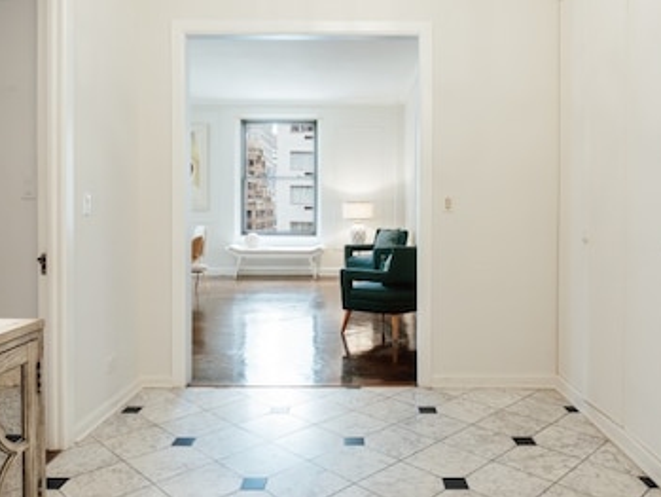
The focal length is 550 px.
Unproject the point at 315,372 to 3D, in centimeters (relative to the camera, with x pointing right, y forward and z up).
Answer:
(-10, 401, -87)

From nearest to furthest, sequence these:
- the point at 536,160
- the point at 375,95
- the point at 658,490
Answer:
the point at 658,490 → the point at 536,160 → the point at 375,95

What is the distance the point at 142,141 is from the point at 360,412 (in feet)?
7.09

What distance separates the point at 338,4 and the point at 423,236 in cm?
160

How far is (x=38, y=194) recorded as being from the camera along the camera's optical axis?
2703mm

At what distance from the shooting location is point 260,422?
3.13 metres

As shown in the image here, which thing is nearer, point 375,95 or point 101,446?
point 101,446

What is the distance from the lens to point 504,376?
11.8ft

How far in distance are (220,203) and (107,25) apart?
607 cm

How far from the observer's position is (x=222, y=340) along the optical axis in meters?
5.02

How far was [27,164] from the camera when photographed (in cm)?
287

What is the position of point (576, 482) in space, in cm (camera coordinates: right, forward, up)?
(107, 243, -101)

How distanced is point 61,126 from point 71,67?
0.30 m

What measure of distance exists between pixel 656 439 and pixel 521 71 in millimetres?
2237

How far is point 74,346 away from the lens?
286cm

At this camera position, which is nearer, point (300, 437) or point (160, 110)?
point (300, 437)

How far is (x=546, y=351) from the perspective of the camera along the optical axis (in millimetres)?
3589

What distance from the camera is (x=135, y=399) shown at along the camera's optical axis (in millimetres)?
3487

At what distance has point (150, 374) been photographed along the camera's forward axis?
3.69 metres

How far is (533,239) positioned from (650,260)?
1.13 m

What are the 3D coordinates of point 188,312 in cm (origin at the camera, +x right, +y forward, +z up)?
(-94, 376, -41)

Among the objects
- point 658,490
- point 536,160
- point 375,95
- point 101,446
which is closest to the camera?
point 658,490

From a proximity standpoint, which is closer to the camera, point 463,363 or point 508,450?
point 508,450
